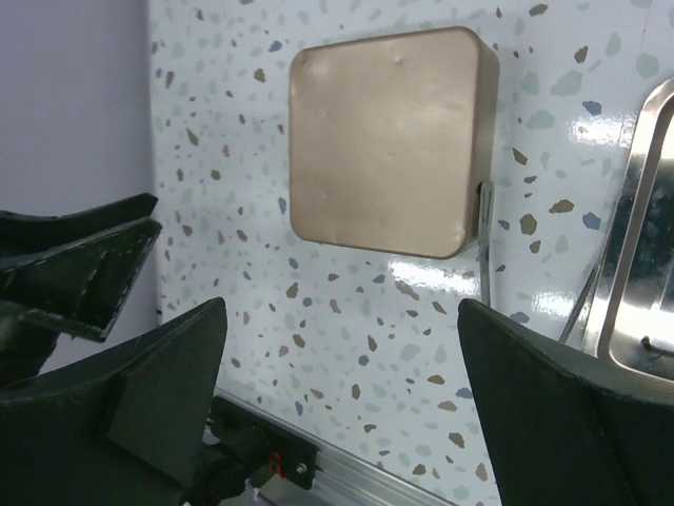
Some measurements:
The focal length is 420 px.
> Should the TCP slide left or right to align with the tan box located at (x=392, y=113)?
Right
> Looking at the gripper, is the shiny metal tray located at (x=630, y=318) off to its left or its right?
Right
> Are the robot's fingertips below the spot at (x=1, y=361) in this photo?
No
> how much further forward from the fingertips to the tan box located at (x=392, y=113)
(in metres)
0.237 m
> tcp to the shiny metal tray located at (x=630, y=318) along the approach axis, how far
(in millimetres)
98 mm
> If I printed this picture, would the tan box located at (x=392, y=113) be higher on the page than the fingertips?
Yes
